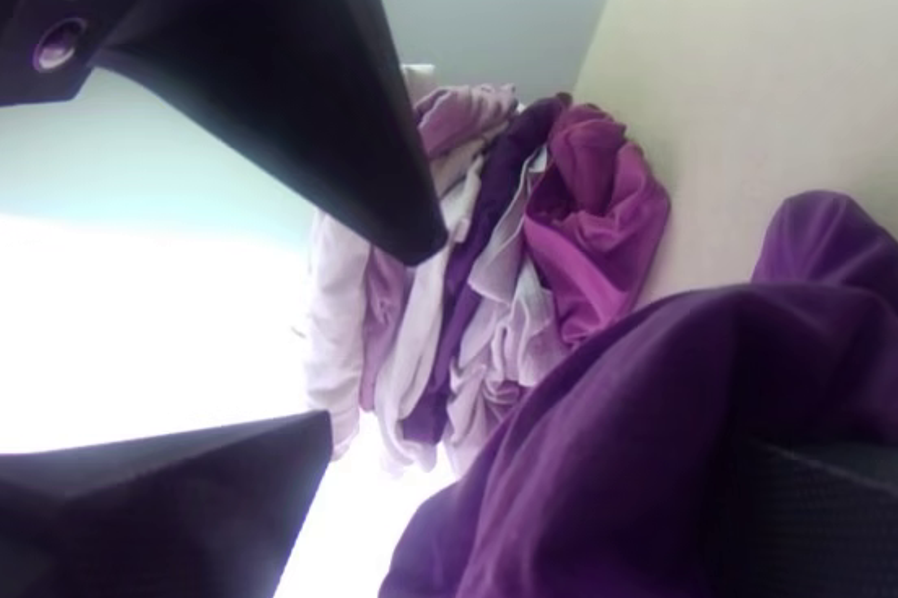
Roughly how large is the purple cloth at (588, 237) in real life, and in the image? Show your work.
True size ≈ 12.4 cm
Opposite edges: (559, 324), (625, 128)
Apparent size = √((625 - 559)² + (324 - 128)²) = 207 px
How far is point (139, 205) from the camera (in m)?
0.875
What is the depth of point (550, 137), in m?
0.374
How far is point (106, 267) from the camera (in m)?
0.762
